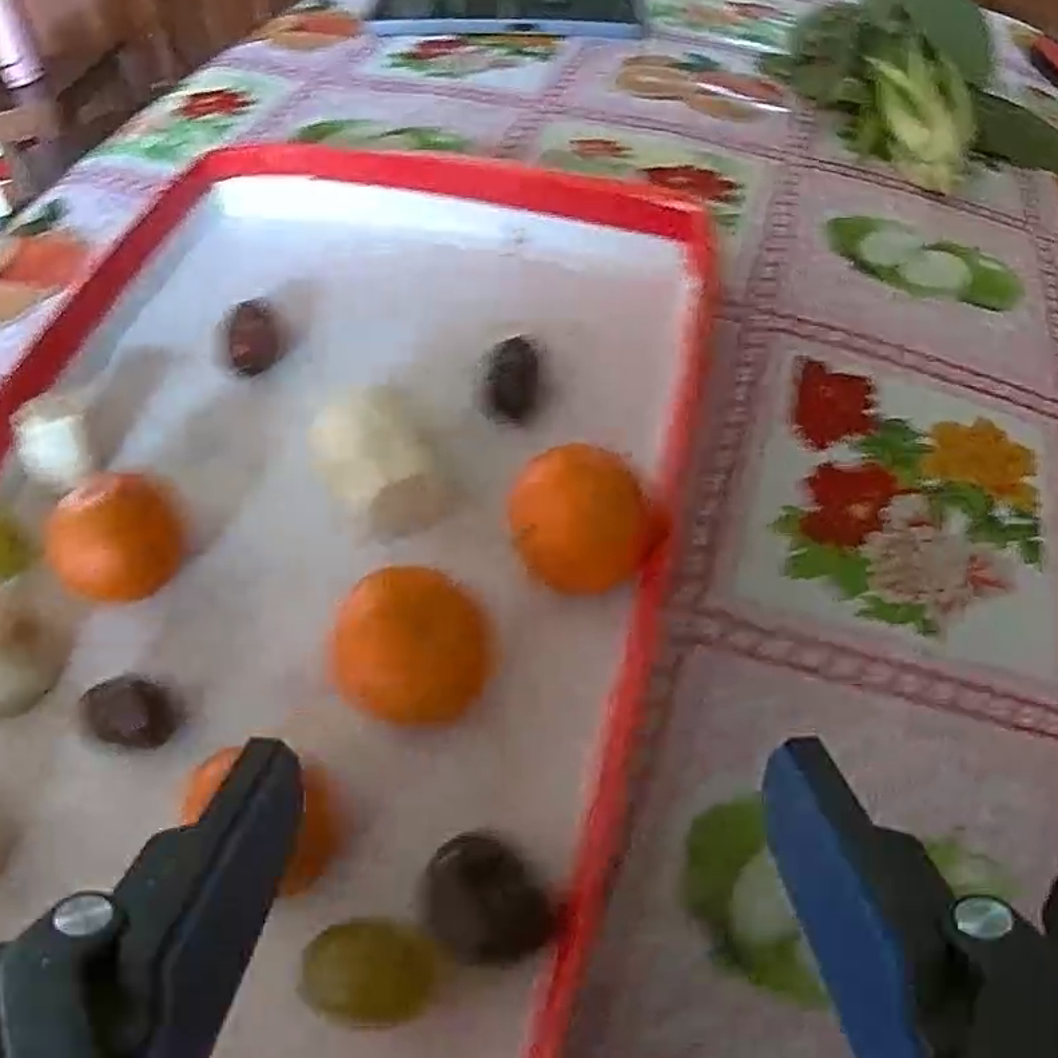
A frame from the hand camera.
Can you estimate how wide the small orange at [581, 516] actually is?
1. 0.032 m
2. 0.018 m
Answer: 1
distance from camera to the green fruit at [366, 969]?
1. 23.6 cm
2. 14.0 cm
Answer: 2
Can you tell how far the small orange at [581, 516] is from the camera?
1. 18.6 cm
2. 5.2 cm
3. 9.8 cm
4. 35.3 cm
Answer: 1
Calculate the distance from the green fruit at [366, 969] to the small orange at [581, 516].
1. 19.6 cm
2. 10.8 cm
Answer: 2
